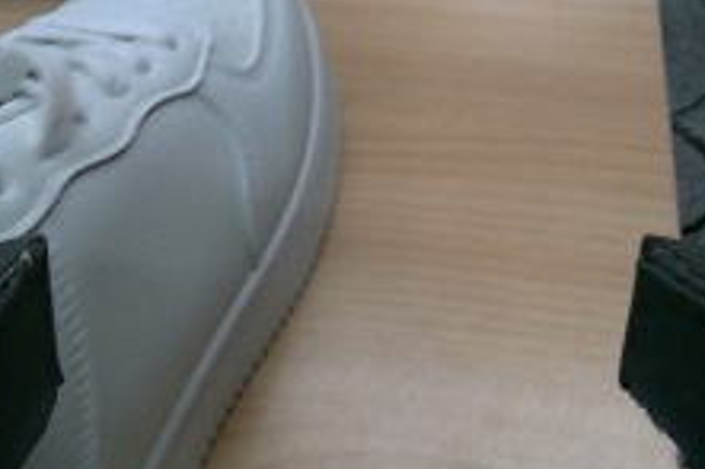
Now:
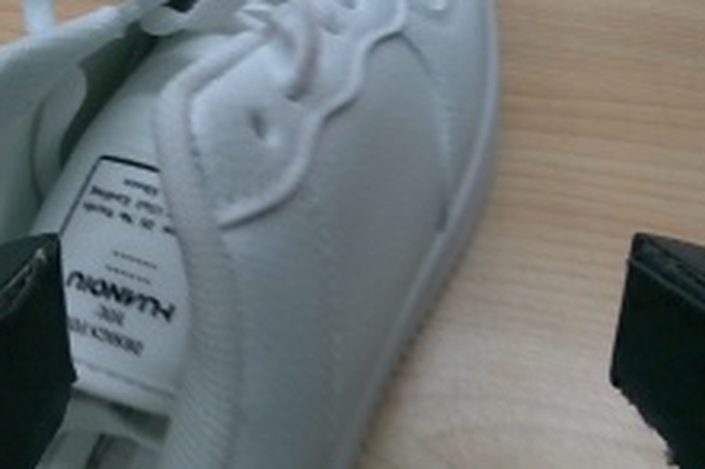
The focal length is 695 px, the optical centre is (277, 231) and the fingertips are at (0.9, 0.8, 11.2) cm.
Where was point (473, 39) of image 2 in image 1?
[286, 93]
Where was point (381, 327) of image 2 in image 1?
[178, 368]
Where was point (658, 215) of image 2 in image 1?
[480, 243]
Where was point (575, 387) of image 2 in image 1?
[398, 411]
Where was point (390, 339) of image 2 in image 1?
[195, 380]
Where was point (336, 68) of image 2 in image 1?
[105, 128]
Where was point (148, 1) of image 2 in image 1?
out of view
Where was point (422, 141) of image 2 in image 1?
[216, 188]
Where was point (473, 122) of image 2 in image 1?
[293, 168]
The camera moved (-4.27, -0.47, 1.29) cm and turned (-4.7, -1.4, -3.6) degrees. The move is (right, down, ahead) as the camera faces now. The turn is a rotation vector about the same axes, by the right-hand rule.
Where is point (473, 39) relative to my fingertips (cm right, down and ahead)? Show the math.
Same point in image 1: (286, 93)
Lens distortion: small
With the camera's turn undone = (286, 93) rotated by (4.7, 1.4, 3.6) degrees = (314, 34)
Parallax in x = 314 - 473 = -159 px
Pixels from centre = 314 - 277 = 37 px
Depth = (focal length × move right - pixels from centre × move ahead) / parallax = (695 × (-4.27) - 37 × 1.29) / (-159) = (-2967.65 - 47.73) / (-159) = -3015.38 / (-159) = 19.0 cm
Right of the camera = (x - centre x) × depth / focal length = (473 - 277) × 19.0 / 695 = 5.4 cm
Down from the camera = (y - centre y) × depth / focal length = (39 - 231) × 19.0 / 695 = -5.2 cm
From the fingertips = (right, down, depth) - fingertips = (5.4, -5.2, 19.0) - (0.9, 0.8, 11.2) = (4.5, -6.0, 7.8) cm
Between the fingers? no
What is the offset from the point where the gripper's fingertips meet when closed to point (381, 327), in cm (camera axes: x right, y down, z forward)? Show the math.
Same point in image 1: (178, 368)
Lens distortion: small
With the camera's turn undone = (178, 368) rotated by (4.7, 1.4, 3.6) degrees = (190, 303)
Parallax in x = 190 - 381 = -191 px
Pixels from centre = 190 - 277 = -87 px
Depth = (focal length × move right - pixels from centre × move ahead) / parallax = (695 × (-4.27) - (-87) × 1.29) / (-191) = (-2967.65 - (-112.23)) / (-191) = -2855.42 / (-191) = 14.9 cm
Right of the camera = (x - centre x) × depth / focal length = (381 - 277) × 14.9 / 695 = 2.2 cm
Down from the camera = (y - centre y) × depth / focal length = (327 - 231) × 14.9 / 695 = 2.1 cm
From the fingertips = (right, down, depth) - fingertips = (2.2, 2.1, 14.9) - (0.9, 0.8, 11.2) = (1.3, 1.3, 3.7) cm
Between the fingers? no
